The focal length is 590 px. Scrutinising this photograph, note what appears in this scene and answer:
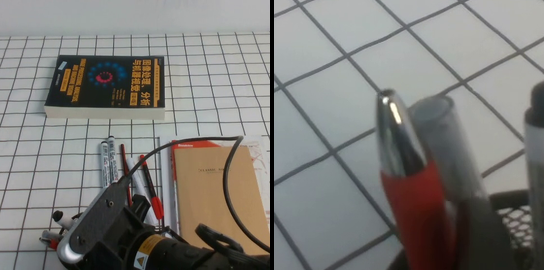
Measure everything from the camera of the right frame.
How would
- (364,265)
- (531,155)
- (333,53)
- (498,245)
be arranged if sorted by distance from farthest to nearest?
(333,53)
(364,265)
(531,155)
(498,245)

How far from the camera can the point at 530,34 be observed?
1.082ft

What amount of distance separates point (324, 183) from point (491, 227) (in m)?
0.17

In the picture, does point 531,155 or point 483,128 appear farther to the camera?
point 483,128

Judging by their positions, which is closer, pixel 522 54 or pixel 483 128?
pixel 483 128

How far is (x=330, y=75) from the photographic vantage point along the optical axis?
29.9 cm

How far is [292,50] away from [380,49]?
47mm

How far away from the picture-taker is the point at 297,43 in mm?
311

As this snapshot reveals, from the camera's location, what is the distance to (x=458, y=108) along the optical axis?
294mm

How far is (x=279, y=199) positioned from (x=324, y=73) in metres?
0.08

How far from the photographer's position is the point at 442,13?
0.34 meters

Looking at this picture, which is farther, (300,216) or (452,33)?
(452,33)

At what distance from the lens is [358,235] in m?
0.25

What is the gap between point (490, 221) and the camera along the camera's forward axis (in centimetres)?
10.3

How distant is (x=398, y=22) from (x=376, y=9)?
16 millimetres

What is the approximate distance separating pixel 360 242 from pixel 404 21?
0.14 meters

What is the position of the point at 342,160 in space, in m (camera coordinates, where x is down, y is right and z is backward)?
(0.012, -0.030, -0.268)

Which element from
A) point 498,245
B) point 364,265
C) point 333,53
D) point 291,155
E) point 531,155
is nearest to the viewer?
point 498,245

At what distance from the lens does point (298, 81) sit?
0.29 meters

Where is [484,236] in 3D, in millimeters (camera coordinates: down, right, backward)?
(16, 12, -95)

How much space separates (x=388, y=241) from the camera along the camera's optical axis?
0.25m

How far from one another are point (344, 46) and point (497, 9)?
9.2 cm

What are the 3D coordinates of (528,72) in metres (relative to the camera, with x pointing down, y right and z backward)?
(-0.033, 0.062, -0.313)
